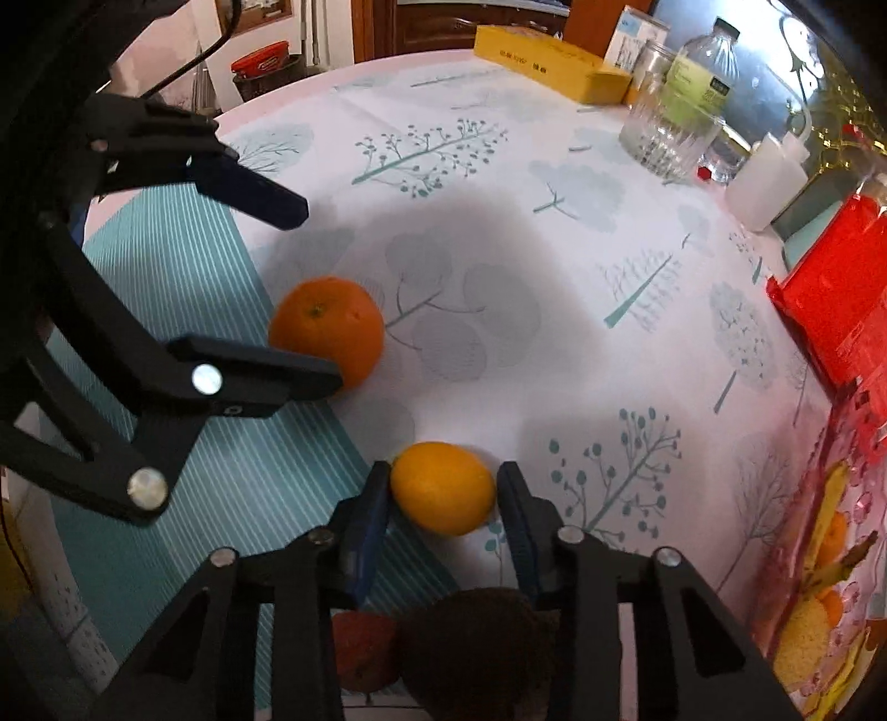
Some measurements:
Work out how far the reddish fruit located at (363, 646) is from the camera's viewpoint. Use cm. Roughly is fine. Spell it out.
Eight centimetres.
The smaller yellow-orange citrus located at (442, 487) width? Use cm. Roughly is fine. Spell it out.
Four centimetres.
